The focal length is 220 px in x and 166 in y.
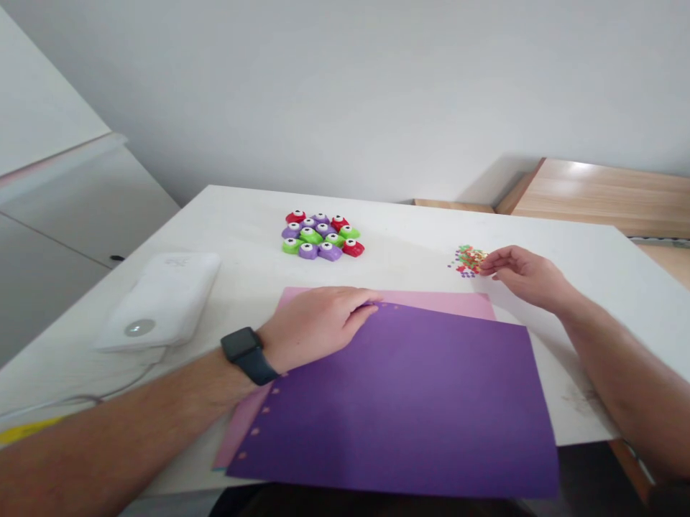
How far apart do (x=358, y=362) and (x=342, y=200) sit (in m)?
0.398

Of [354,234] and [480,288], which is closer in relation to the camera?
[480,288]

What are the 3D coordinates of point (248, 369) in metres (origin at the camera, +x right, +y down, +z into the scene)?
(-0.073, 0.117, 0.206)

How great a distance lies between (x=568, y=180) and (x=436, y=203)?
0.557m

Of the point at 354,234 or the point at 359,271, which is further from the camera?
the point at 354,234

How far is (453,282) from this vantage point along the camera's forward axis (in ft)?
1.105

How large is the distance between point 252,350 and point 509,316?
0.322 meters

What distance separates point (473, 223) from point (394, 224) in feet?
0.621

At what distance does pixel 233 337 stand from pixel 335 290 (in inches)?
3.95

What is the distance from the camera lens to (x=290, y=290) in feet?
1.091

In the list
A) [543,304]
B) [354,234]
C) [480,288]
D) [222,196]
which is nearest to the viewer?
[543,304]

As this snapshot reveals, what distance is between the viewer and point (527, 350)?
0.250 meters

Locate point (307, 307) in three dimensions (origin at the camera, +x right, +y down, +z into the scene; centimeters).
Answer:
(-3.3, 6.2, 23.3)

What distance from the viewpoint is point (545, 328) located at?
268mm

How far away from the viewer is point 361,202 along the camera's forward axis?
1.622 ft

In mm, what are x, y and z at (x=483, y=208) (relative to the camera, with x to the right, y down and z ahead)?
(647, -317, 933)

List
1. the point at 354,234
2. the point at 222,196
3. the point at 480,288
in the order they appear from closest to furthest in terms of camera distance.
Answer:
the point at 480,288
the point at 354,234
the point at 222,196

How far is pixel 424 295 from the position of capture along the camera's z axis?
319 mm

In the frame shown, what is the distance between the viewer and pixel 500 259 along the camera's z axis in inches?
11.97

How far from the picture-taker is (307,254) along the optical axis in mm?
364

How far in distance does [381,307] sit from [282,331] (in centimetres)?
12.9

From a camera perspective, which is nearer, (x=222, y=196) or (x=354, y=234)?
(x=354, y=234)

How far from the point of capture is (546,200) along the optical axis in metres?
0.763
